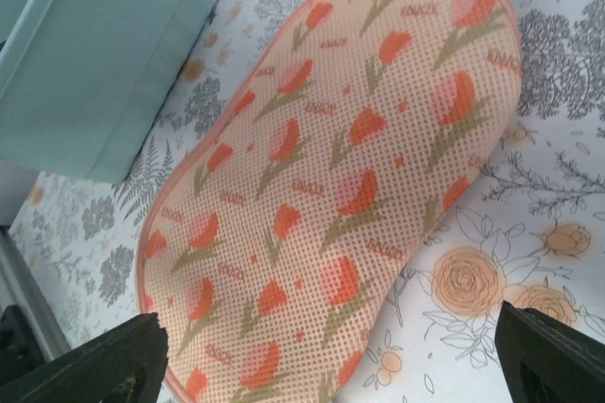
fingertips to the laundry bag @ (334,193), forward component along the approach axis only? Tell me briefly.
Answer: Estimated 11.9 centimeters.
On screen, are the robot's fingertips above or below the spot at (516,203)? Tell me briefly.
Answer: The robot's fingertips appear below the spot at (516,203) in the picture.
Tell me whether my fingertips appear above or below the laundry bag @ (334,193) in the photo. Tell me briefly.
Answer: In the photo, the fingertips are below the laundry bag @ (334,193).
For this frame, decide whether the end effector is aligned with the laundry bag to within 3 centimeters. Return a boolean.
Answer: true
